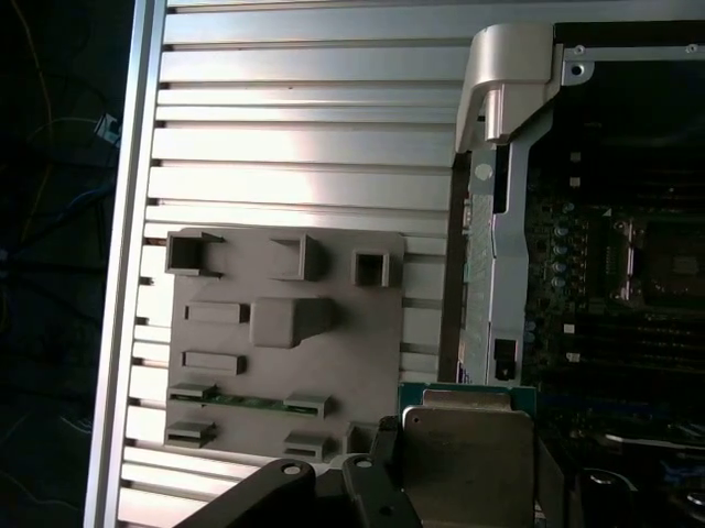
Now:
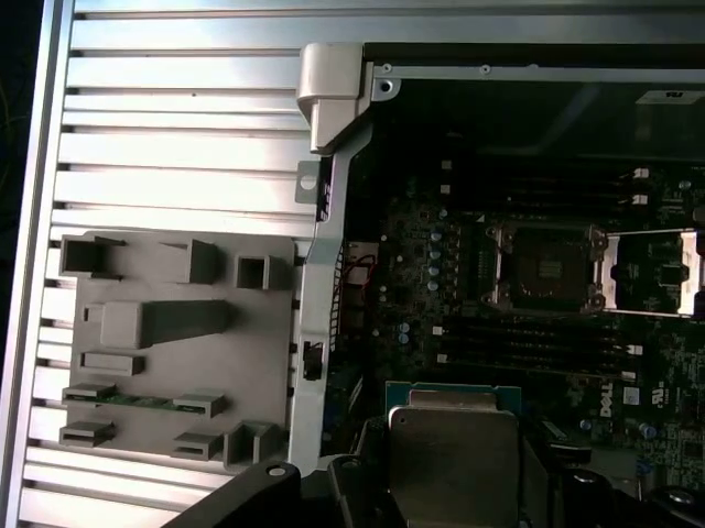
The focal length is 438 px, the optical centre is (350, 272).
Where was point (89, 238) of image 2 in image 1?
[196, 234]
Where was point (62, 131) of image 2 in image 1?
[155, 127]
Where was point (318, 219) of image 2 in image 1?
[496, 211]
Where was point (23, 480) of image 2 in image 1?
[121, 479]
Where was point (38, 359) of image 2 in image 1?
[133, 357]
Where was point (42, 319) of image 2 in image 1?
[137, 317]
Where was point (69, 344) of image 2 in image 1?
[165, 343]
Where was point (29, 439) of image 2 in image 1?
[125, 438]
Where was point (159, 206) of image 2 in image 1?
[259, 201]
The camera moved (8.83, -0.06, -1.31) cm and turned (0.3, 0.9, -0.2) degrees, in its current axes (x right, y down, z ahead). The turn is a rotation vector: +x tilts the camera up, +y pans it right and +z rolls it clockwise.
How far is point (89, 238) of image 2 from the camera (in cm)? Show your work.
Match in image 1: (196, 234)
Lens distortion: small
Corrected for the turn = (196, 234) rotated by (-0.3, -0.9, 0.2) degrees = (188, 236)
Disparity in x = 188 - 89 = 99 px
Pixels from centre = 188 - 350 = -162 px
Depth = (focal length * move right - pixels from centre * move ahead) / disparity = (438 * 8.83 - (-162) * (-1.31)) / 99 = (3867.54 - 212.22) / 99 = 3655.32 / 99 = 36.9 cm
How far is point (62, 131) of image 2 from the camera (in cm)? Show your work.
Match in image 1: (155, 127)
Lens distortion: small
Corrected for the turn = (155, 127) rotated by (-0.3, -0.9, 0.2) degrees = (148, 128)
Disparity in x = 148 - 62 = 86 px
Pixels from centre = 148 - 350 = -202 px
Depth = (focal length * move right - pixels from centre * move ahead) / disparity = (438 * 8.83 - (-202) * (-1.31)) / 86 = (3867.54 - 264.62) / 86 = 3602.92 / 86 = 41.9 cm
